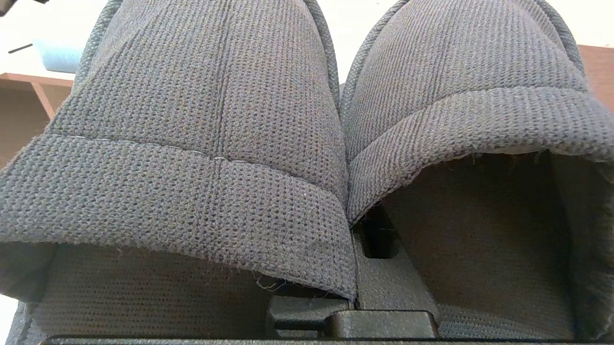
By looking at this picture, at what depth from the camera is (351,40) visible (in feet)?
1.964

